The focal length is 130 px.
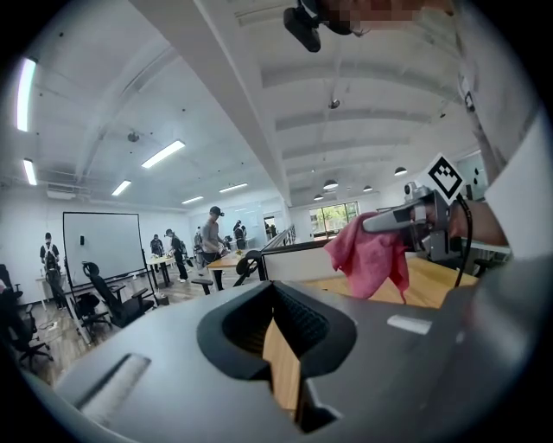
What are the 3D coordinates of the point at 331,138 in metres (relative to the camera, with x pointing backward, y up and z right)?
(-3.912, 2.858, 1.993)

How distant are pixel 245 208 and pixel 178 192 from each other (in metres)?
3.470

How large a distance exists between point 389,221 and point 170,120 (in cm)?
367.1

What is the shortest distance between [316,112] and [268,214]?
13.993 feet

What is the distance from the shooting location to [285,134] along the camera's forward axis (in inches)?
138.66

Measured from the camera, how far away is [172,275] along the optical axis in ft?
12.186

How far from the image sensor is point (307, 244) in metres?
1.002

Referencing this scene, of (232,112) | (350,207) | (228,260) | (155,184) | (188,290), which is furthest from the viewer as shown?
(350,207)

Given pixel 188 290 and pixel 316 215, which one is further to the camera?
pixel 316 215

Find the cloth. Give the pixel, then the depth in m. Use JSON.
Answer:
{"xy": [368, 258], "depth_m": 0.181}

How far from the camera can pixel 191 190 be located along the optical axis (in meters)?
5.947

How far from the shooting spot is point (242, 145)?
3683mm

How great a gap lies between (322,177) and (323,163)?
71.2 cm

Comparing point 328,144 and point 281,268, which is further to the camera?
point 328,144

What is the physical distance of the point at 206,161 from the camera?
13.043 ft

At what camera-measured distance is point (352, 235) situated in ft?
0.683

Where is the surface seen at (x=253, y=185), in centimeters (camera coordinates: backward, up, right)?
(-591.5, 162.9, -96.7)

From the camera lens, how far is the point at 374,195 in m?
5.868
